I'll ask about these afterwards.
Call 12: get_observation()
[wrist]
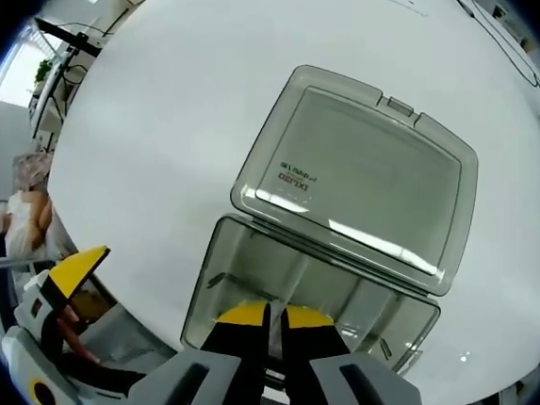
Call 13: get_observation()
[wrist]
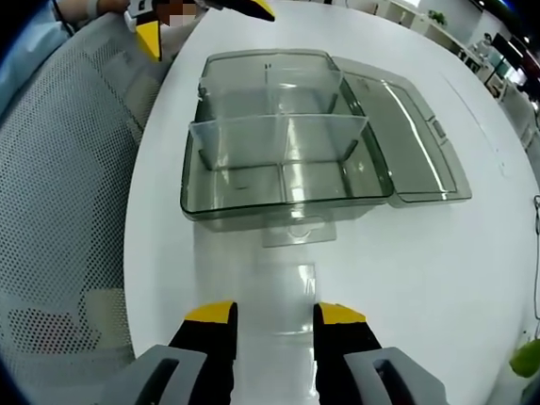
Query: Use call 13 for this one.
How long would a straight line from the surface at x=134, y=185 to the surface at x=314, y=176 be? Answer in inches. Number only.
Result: 6.2
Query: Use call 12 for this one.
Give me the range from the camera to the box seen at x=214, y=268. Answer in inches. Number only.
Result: 4.9
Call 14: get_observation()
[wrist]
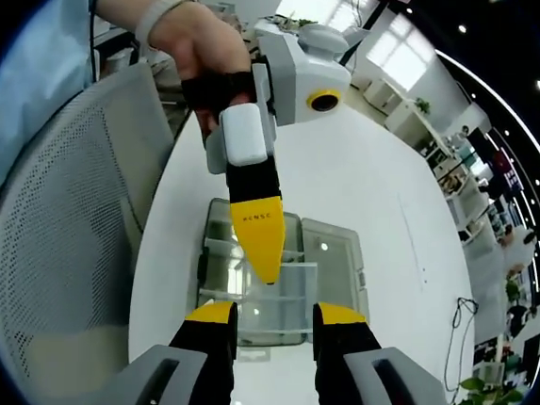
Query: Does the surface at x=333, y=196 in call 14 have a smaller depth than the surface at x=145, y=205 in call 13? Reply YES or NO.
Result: NO
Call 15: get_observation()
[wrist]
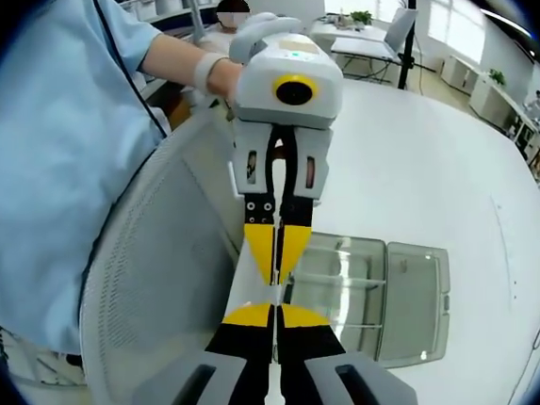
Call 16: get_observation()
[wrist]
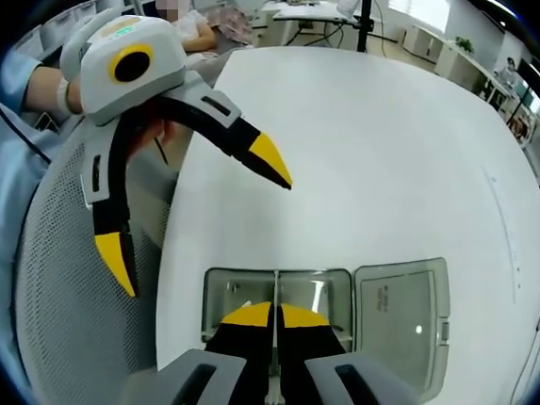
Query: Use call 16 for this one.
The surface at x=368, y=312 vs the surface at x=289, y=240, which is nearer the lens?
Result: surface at x=368, y=312
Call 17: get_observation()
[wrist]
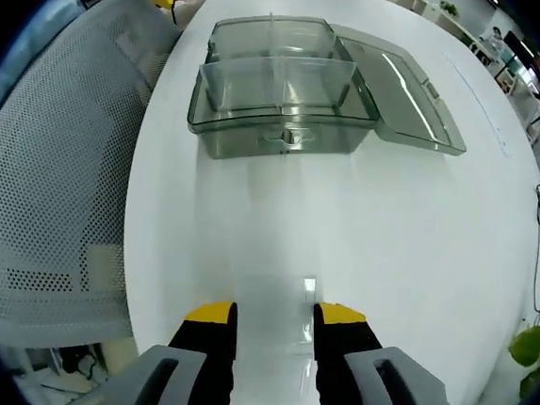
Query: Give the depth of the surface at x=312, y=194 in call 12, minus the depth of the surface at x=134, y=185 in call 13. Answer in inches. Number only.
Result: -1.2
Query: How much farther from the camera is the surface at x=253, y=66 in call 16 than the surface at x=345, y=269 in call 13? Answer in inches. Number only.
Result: 10.9
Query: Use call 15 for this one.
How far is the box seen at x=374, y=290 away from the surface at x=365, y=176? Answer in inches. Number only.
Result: 8.0
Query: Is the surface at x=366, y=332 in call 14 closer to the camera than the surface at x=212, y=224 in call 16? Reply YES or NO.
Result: YES
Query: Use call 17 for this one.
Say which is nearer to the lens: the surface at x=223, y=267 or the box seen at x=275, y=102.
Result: surface at x=223, y=267
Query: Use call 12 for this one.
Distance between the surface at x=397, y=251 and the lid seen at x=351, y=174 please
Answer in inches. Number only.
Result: 2.3
